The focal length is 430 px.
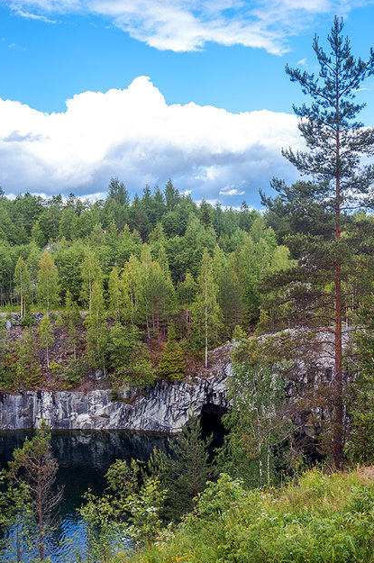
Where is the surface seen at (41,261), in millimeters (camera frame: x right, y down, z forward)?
(-25853, -3386, 77354)

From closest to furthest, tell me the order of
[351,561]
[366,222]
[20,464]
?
[351,561], [366,222], [20,464]

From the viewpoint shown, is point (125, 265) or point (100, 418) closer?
point (100, 418)

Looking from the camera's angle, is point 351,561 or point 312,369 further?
point 312,369

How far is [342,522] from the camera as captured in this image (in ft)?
18.3

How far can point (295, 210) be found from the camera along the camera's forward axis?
58.4 feet

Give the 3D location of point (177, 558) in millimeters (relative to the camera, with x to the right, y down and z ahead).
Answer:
(-162, 4430, 6560)

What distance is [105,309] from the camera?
72773mm

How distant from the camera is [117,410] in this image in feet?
185

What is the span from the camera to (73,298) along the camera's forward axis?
78.7 metres

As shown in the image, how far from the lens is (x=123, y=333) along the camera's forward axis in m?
59.8

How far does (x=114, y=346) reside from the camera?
58.2 meters

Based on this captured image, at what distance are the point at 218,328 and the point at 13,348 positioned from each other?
31250mm

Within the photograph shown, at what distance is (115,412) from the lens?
5648cm

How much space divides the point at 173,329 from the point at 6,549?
40933mm

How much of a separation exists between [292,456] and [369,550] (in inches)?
714

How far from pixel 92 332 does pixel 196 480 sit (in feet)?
131

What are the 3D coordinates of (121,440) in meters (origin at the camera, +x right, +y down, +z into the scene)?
(-8.02, 19.35, 51.05)

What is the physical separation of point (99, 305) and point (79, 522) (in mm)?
37414

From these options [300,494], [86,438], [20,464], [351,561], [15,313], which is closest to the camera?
[351,561]

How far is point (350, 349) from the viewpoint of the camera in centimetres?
1870

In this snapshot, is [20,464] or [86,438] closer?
[20,464]

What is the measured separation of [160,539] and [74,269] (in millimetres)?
73202
